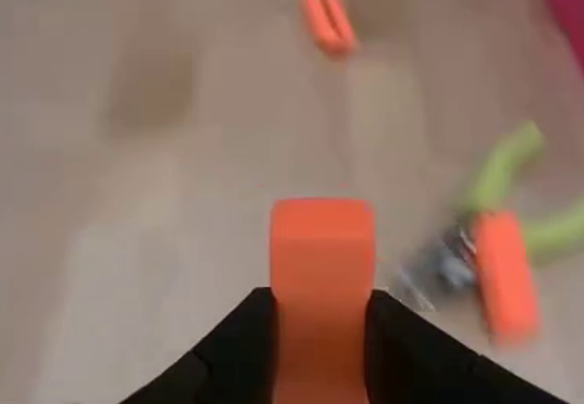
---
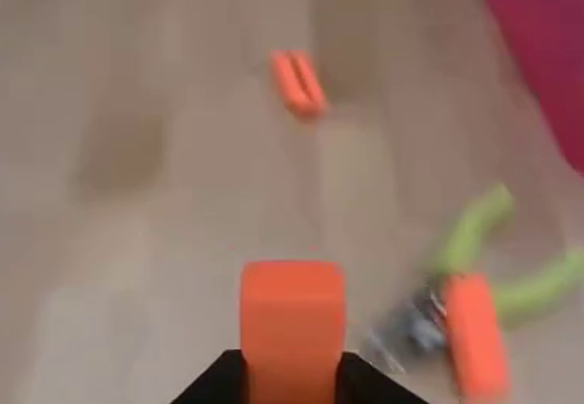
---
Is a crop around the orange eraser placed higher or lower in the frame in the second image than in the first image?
lower
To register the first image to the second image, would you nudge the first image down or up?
down
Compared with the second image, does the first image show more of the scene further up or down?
down
